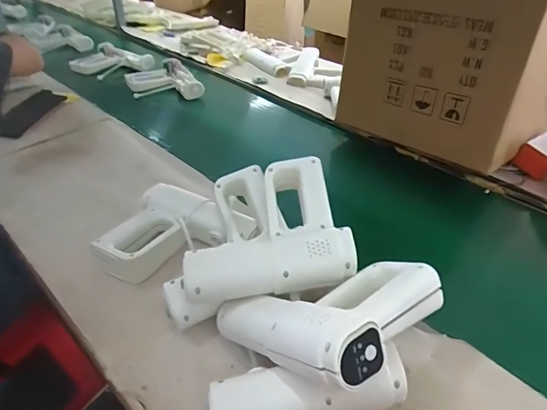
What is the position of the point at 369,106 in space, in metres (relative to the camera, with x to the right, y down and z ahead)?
(0.216, -0.220, 0.921)

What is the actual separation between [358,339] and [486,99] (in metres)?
0.572

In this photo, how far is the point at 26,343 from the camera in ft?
2.759

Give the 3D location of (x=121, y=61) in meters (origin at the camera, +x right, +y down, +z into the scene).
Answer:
(-0.562, -0.532, 1.525)

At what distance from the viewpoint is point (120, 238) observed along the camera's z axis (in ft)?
2.108

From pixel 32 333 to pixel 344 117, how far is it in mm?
823

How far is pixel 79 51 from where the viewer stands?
1859 mm

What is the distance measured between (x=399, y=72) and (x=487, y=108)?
18.8cm

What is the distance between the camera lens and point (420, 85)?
0.819m

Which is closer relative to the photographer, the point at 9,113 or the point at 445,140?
the point at 445,140

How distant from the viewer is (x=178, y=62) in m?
1.385

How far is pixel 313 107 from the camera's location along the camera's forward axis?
1220 mm

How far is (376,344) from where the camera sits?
0.387 metres

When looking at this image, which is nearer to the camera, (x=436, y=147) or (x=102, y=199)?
(x=436, y=147)

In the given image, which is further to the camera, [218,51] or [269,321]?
[218,51]

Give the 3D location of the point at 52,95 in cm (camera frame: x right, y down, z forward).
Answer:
(-71.7, -35.6, 134.0)

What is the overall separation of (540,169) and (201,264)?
0.729m

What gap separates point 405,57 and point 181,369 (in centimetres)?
70.0

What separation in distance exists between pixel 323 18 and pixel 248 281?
1.938 m

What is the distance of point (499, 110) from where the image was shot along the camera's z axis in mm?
731

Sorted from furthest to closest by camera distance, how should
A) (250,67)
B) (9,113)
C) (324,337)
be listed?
(250,67) → (9,113) → (324,337)

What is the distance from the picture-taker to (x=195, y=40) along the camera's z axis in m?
1.638

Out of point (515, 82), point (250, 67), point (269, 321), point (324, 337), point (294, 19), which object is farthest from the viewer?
point (294, 19)
